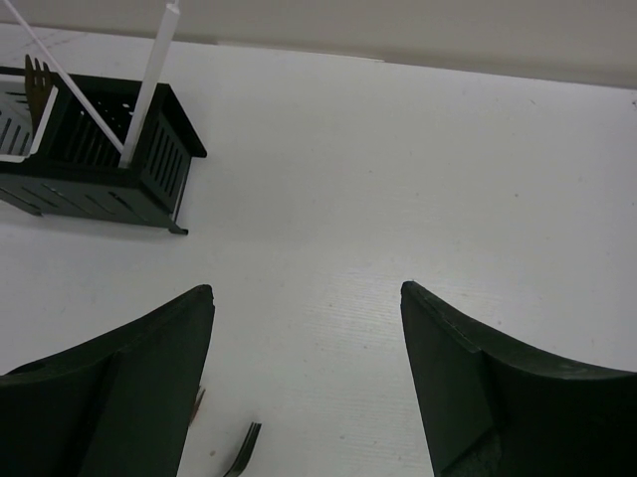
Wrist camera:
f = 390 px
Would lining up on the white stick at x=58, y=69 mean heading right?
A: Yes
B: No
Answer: B
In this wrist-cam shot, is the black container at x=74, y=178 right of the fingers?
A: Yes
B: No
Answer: B
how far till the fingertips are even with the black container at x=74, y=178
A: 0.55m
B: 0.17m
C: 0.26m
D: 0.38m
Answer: B
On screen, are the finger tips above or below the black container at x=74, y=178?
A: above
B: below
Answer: B
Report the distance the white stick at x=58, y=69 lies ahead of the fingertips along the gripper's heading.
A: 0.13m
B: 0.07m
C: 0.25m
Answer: C
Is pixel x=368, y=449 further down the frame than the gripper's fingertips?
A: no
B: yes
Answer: B
